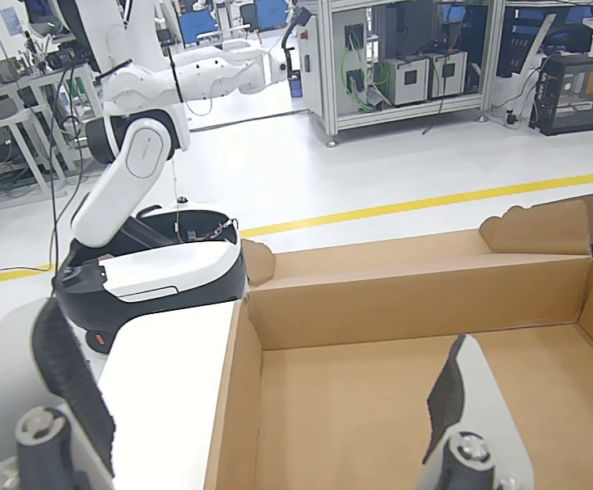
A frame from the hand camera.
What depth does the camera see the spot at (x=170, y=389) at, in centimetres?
Somewhere near 35.4 cm.
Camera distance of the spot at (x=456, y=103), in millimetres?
That's 3168 mm.
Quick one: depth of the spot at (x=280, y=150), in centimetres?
Around 316.9 cm.
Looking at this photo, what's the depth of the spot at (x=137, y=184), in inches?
Approximately 50.7 in.
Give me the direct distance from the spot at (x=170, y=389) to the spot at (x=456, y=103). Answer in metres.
The distance is about 3.312 m.
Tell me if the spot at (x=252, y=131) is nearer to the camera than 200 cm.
No
